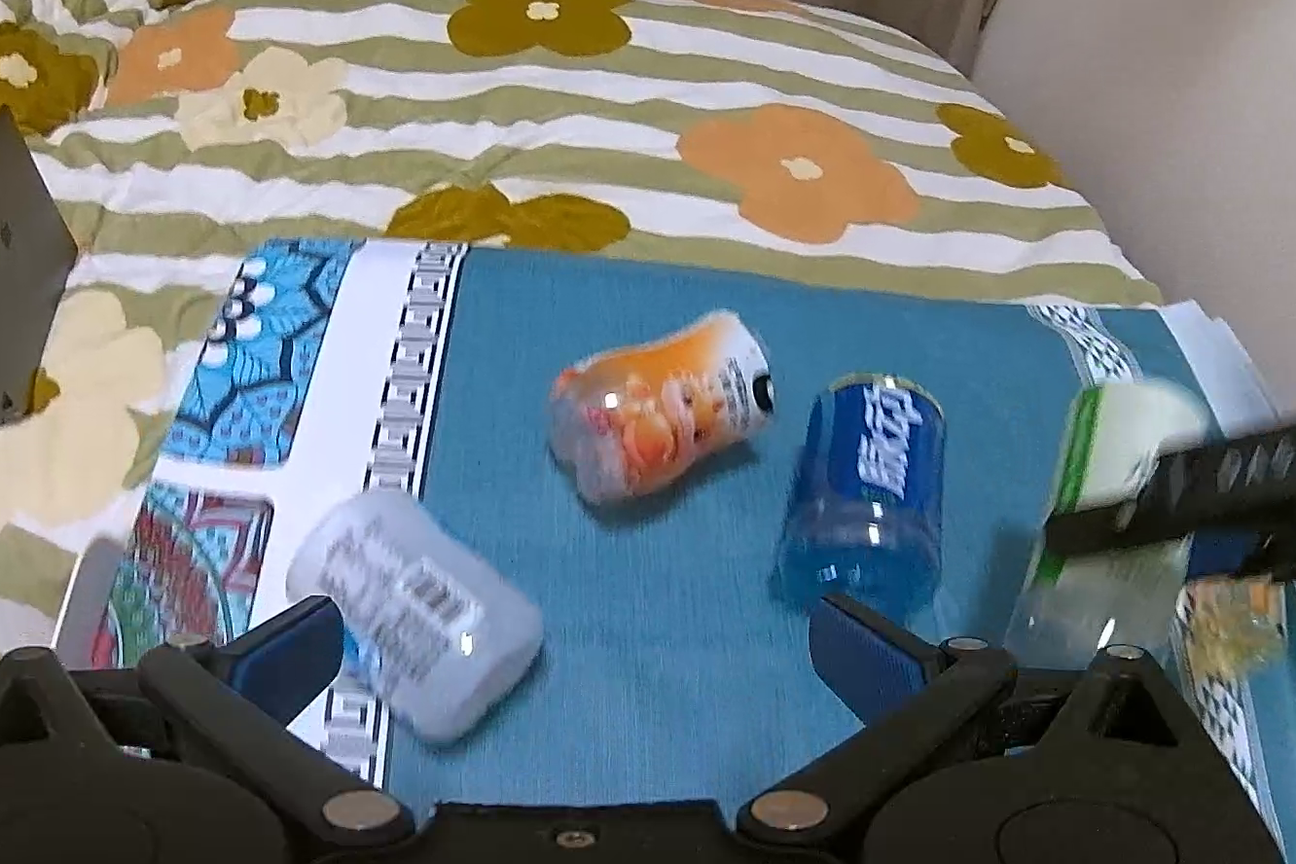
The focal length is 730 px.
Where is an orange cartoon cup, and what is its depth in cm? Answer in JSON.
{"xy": [636, 413], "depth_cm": 27.0}
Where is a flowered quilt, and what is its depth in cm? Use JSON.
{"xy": [198, 123], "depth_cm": 77.7}
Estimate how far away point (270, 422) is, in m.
0.320
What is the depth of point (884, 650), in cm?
11.0
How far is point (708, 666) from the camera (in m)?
0.272
